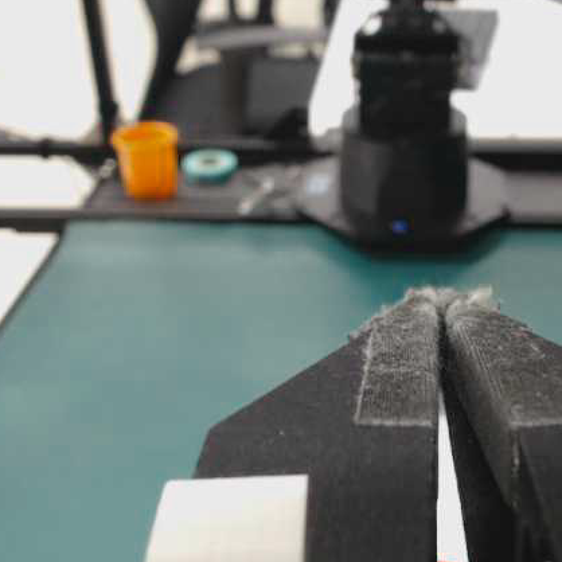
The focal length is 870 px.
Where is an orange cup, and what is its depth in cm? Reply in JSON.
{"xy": [145, 145], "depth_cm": 78.1}
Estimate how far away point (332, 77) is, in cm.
104.8
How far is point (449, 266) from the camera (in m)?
0.73
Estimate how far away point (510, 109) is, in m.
0.95
